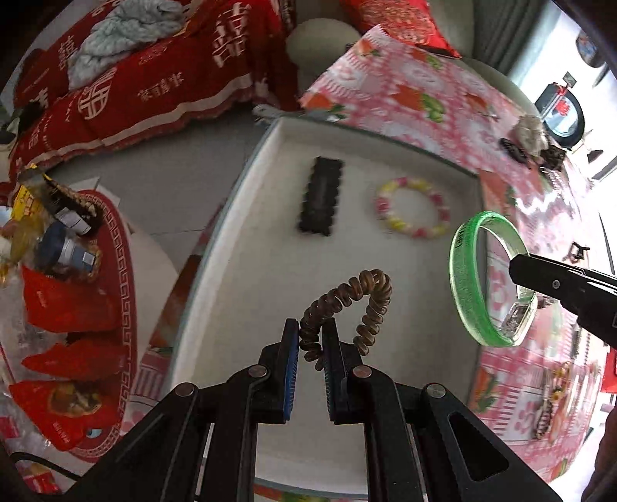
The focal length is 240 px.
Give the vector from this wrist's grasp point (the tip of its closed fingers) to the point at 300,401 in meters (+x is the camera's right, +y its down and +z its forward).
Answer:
(-0.007, 0.065, 0.022)

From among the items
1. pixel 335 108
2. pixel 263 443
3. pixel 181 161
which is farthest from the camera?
pixel 181 161

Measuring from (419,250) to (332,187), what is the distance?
0.306 ft

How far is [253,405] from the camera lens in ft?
0.219

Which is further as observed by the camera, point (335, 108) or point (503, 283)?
point (335, 108)

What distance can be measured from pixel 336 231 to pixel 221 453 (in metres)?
0.171

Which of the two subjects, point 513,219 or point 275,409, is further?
point 513,219

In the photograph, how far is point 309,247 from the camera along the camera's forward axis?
0.187 m

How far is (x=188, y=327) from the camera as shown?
14.6 cm

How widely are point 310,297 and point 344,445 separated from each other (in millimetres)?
122

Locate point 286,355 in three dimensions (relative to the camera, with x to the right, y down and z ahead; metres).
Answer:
(-0.010, 0.037, 0.091)

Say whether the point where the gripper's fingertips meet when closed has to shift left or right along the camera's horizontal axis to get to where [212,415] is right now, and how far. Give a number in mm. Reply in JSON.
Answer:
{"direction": "left", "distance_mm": 33}

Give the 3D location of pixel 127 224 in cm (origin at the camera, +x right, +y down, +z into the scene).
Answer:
(-43.2, -9.3, 43.1)

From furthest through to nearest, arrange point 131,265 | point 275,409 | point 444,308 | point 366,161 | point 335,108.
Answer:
point 131,265 → point 335,108 → point 366,161 → point 444,308 → point 275,409

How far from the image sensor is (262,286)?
0.177 metres

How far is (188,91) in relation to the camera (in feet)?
2.147

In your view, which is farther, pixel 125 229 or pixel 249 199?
pixel 125 229

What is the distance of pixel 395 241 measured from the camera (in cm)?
19.1

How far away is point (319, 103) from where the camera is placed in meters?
0.249

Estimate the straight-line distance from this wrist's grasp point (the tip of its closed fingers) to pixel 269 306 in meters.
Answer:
0.052

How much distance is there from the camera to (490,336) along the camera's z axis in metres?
0.088

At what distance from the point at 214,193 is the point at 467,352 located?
0.893 m

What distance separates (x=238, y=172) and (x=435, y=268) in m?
0.843

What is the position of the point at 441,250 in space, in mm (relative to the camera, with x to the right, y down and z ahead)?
(117, -12, 191)

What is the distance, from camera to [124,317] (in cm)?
35.1

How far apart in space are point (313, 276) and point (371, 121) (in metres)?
0.206

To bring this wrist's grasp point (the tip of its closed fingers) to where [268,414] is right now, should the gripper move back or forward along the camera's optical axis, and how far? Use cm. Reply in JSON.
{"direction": "back", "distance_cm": 6.5}
